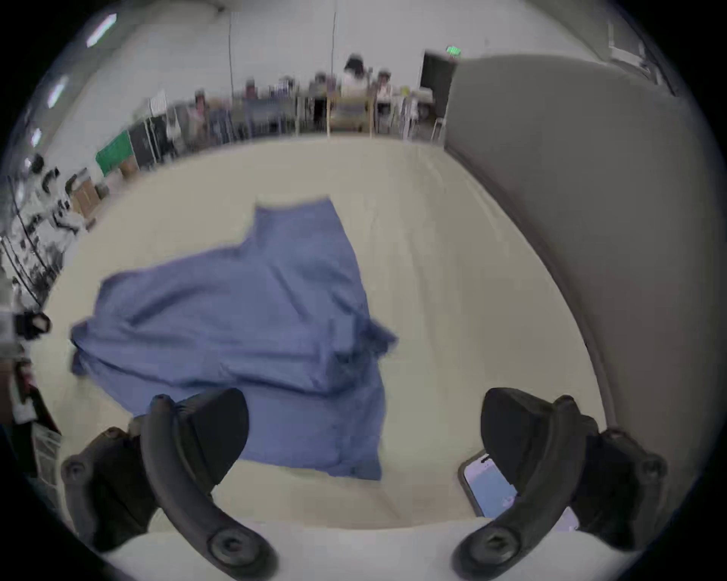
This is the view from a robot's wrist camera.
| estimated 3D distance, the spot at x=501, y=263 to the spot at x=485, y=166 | 0.442 m. |
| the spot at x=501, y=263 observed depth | 0.380 m. |
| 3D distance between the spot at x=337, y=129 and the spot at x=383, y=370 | 3.245 m. |
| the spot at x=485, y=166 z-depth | 0.581 m. |
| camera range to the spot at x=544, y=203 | 0.355 m. |
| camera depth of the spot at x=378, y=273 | 0.338 m. |
